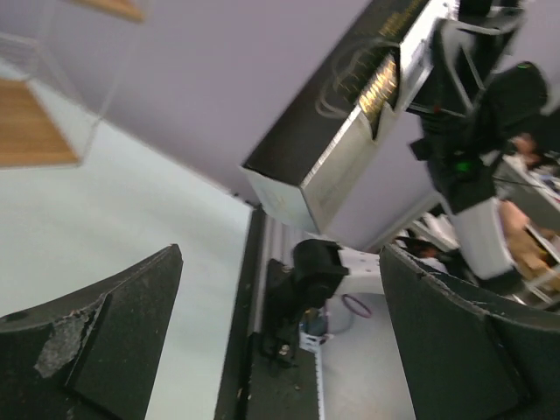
**Question:** So how far away from us is the point at [528, 71] in this picture?
A: 4.1 centimetres B: 8.3 centimetres C: 16.8 centimetres D: 33.7 centimetres
**Answer:** D

**Question:** Depth to the point at [514, 340], please.
A: 1.7 centimetres B: 12.1 centimetres C: 3.3 centimetres D: 6.3 centimetres
**Answer:** D

**Question:** The point at [514, 340] and the point at [182, 213]: distance?
A: 59.1 centimetres B: 16.3 centimetres C: 31.0 centimetres
**Answer:** A

**Question:** If I drew a straight line from the point at [499, 337] to the point at [355, 127], how long would it be?
A: 12.6 centimetres B: 22.4 centimetres
**Answer:** A

